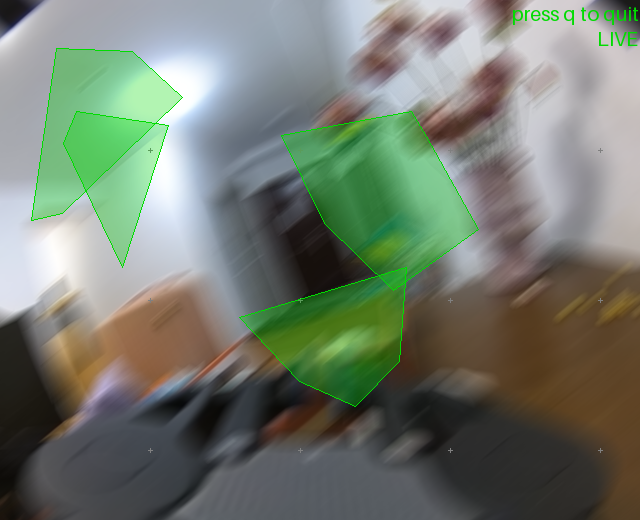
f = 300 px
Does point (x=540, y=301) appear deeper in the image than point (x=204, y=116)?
No

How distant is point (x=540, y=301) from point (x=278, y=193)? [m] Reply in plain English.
Point (x=540, y=301) lies at a distance from point (x=278, y=193) of about 4.60 m.

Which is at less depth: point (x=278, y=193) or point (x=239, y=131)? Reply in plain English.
Weighing point (x=278, y=193) against point (x=239, y=131) for camera distance, the nearer is point (x=239, y=131).

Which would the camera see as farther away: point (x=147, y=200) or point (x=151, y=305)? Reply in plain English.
Checking point (x=147, y=200) against point (x=151, y=305), the farther from the camera turns out to be point (x=147, y=200).

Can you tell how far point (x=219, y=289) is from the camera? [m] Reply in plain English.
The range from the camera to point (x=219, y=289) is 2.78 m.

